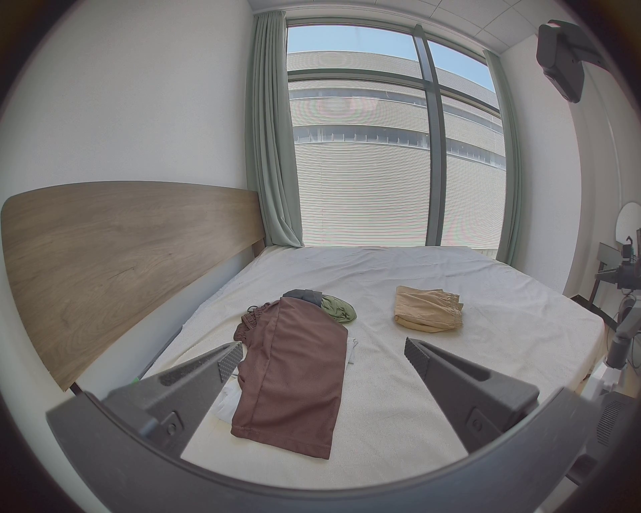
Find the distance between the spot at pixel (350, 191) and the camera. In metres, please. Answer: 1.45 meters
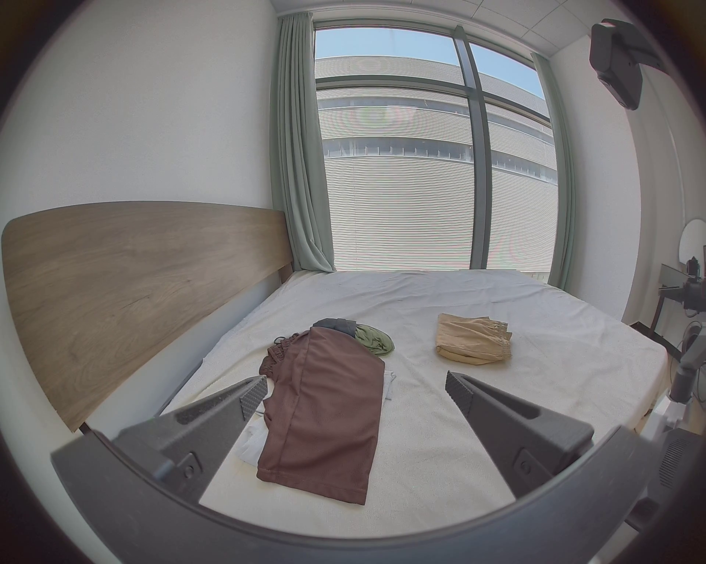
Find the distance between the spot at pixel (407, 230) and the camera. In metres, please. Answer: 1.50 meters
